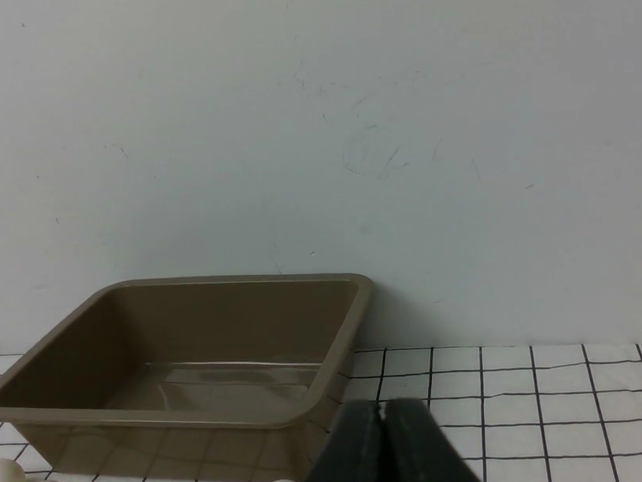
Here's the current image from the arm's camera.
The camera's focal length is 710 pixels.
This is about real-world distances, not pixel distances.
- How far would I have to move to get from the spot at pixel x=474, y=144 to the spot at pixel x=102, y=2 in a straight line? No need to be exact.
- 0.35 meters
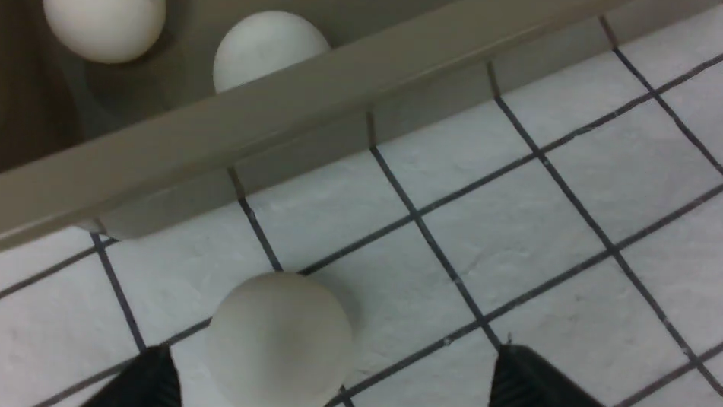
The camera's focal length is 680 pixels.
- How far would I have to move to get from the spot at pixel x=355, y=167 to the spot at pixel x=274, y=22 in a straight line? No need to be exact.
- 0.06 meters
